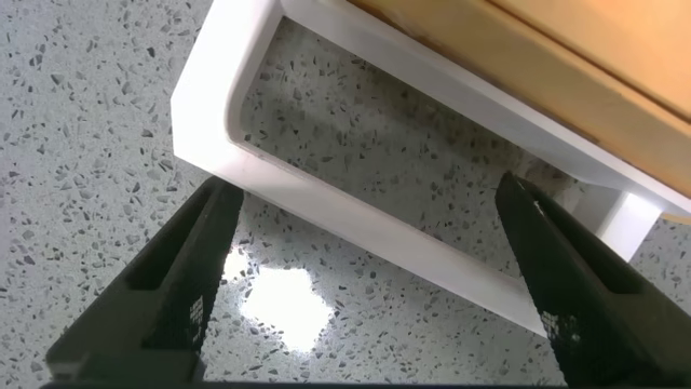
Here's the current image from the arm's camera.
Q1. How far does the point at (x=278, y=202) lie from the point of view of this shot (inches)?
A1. The point at (x=278, y=202) sits about 4.0 in away.

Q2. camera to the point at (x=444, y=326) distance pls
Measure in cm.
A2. About 15.5 cm.

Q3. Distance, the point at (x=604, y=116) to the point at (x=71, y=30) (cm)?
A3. Roughly 17.4 cm in a straight line.

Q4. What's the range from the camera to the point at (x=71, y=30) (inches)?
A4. About 5.1 in.

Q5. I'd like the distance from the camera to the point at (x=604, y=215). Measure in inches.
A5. Roughly 4.3 in.

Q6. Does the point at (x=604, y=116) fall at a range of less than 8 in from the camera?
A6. yes

